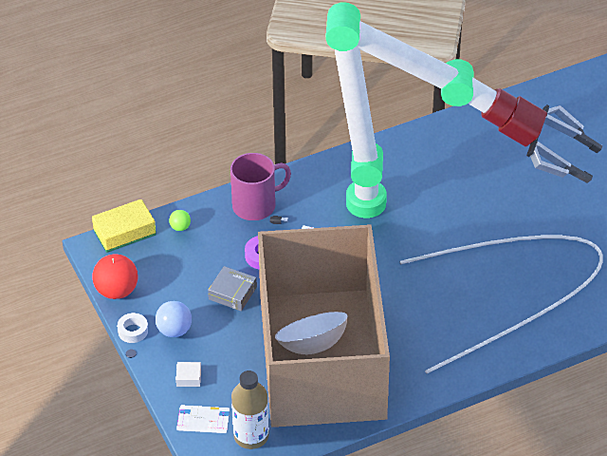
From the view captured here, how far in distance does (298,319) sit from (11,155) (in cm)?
158.1

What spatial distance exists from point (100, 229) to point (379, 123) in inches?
57.85

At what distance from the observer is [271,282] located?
346.7 cm

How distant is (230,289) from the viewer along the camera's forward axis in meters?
3.473

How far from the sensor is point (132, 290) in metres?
3.476

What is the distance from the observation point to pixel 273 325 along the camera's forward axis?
344.8 centimetres

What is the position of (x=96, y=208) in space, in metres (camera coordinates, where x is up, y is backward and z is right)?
(0.047, -4.692, -0.506)

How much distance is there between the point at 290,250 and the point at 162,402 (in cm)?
35.1

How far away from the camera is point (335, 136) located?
4.857 m

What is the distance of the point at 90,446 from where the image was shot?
4.203m

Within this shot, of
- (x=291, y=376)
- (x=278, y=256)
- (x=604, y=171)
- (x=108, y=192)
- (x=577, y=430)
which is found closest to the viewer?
(x=291, y=376)

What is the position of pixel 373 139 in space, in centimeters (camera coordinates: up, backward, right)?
(16.2, -351.4, 12.7)

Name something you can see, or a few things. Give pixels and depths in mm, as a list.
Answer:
- box (232, 288): 3475 mm
- ball (174, 318): 3388 mm

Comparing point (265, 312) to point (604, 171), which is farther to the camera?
point (604, 171)

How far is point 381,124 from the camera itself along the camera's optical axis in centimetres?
488.4

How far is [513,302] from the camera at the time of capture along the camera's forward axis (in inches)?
137.16

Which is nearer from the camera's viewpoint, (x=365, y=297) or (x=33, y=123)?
(x=365, y=297)

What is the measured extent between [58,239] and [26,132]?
0.387 meters
